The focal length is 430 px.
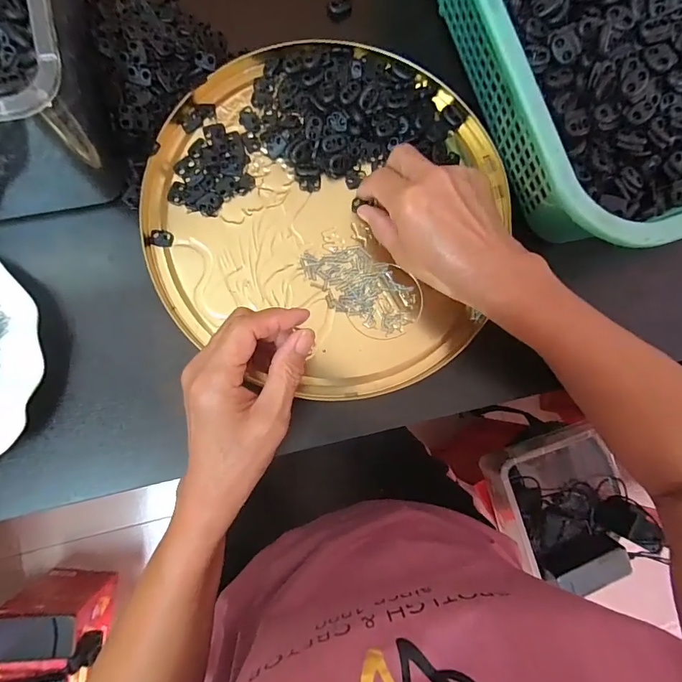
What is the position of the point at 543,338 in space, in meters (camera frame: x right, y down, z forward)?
(0.137, -0.002, 0.288)

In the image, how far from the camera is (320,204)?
1.179 feet

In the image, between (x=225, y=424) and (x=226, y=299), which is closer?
(x=225, y=424)

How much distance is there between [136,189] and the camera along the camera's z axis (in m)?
0.337

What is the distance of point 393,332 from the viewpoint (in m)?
0.350

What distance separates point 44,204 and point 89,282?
2.63 inches

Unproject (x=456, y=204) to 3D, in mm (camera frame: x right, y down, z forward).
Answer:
(76, -90, 280)

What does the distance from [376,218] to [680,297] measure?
0.325 meters

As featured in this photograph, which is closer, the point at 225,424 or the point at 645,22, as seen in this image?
the point at 225,424

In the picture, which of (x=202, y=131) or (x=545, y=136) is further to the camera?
(x=202, y=131)

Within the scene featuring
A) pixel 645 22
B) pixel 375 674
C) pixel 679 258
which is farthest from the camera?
pixel 679 258

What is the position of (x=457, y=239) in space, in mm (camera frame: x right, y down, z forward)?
(77, -67, 280)

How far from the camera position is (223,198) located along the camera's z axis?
0.348m

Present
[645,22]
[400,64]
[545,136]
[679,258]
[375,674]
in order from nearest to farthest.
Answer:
[375,674] < [545,136] < [645,22] < [400,64] < [679,258]

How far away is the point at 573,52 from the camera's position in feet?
0.989

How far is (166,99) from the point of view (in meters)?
0.334

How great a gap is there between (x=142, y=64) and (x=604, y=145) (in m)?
0.346

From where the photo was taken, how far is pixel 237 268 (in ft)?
1.130

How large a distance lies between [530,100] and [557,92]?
1.97 inches

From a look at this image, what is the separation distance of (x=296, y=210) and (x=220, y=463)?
8.30 inches

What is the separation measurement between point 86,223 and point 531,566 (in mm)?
682

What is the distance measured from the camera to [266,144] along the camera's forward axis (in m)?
0.355

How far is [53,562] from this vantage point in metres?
1.031
